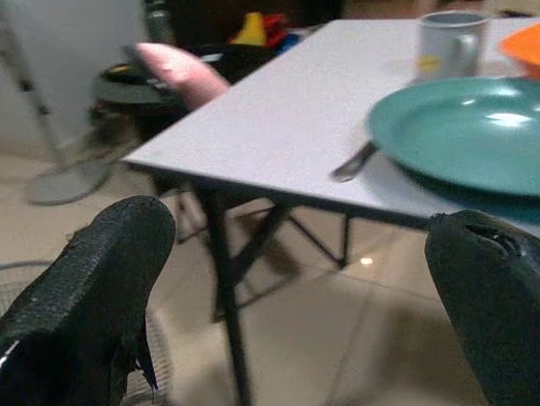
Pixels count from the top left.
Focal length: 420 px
**Question:** Quick check: how far is the spot at pixel 210,175 from the spot at pixel 490,139 in millimetres?
**Answer:** 277 millimetres.

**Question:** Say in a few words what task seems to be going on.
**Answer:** handling tableware at a table

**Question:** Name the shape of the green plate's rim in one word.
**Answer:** round

**Question:** Relative to the camera, is the spot at pixel 486,95 nearer than the spot at pixel 520,274?
**Answer:** No.

**Question:** distance from the spot at pixel 137,233 to the silver utensil at 352,161 in millimetres?
**Answer:** 348 millimetres.

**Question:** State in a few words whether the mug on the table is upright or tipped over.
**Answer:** standing upright

